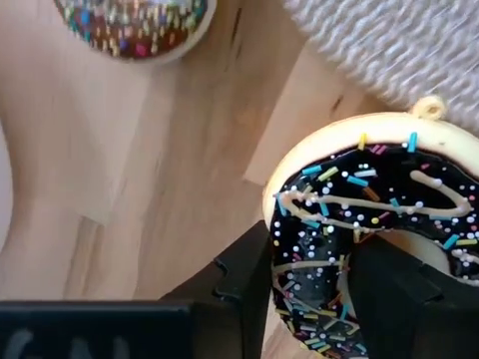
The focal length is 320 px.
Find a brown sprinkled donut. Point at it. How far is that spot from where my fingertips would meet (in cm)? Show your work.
Where the fingertips would meet: pixel (314, 239), depth: about 11.0 cm
Brown sprinkled donut: pixel (134, 23), depth: about 8.2 cm
Forward = object depth - fingertip depth = 8.2 - 11.0 = -2.8 cm
Right of the fingertips: about -4.8 cm
Down from the fingertips: about -6.0 cm
Total distance = sqrt(forward^2 + right^2 + down^2) = sqrt((-2.8)^2 + (-4.8)^2 + (-6.0)^2) = 8.2 cm
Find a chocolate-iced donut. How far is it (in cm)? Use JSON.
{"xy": [400, 239], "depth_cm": 8.7}
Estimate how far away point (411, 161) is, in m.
0.08
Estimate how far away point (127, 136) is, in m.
0.11
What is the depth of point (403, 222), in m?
0.08
